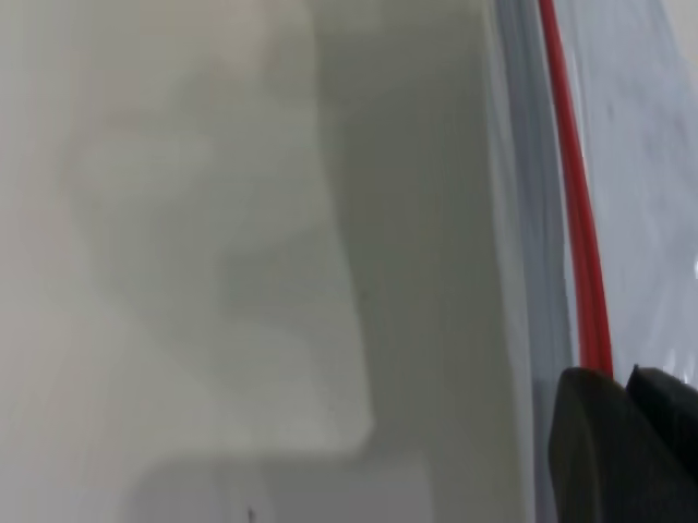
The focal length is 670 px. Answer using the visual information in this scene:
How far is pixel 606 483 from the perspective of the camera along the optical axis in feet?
0.293

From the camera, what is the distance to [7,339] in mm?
212

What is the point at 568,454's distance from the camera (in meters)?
0.105

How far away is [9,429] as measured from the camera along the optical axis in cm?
20.5

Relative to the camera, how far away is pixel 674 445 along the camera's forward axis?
0.099m

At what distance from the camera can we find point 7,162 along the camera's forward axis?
228mm

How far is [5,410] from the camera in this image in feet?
0.677

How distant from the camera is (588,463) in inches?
3.73
